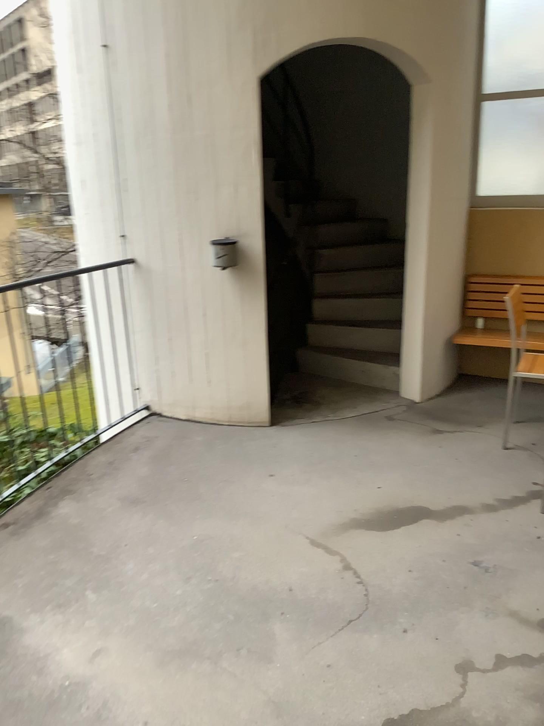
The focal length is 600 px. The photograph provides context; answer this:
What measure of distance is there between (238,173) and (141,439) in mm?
1638

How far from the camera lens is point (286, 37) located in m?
3.20

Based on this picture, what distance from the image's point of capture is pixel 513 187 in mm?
4379

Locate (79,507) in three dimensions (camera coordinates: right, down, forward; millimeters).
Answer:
(-893, 712, 2809)

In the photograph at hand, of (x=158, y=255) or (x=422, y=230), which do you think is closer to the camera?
(x=158, y=255)

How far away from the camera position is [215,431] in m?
3.68

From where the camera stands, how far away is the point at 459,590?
2184 millimetres

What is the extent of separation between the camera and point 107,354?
3992 mm

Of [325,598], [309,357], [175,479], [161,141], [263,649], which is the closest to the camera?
[263,649]

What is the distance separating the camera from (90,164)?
3.68 meters

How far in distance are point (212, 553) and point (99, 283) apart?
213 centimetres

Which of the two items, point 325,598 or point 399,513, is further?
point 399,513

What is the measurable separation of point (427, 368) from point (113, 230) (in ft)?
7.58

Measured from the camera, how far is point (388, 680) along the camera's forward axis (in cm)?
179

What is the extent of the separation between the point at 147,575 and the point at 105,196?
2369 mm

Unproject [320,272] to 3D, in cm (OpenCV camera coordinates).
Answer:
(40, -68, 493)

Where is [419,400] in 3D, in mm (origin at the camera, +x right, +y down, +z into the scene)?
(1019, 307, 4129)

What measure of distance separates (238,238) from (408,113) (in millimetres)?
1317

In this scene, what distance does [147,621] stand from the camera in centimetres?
206

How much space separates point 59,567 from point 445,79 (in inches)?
141

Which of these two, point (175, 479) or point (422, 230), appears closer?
point (175, 479)

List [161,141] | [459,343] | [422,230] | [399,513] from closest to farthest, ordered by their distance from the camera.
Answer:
1. [399,513]
2. [161,141]
3. [422,230]
4. [459,343]

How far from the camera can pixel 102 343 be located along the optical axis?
398 cm
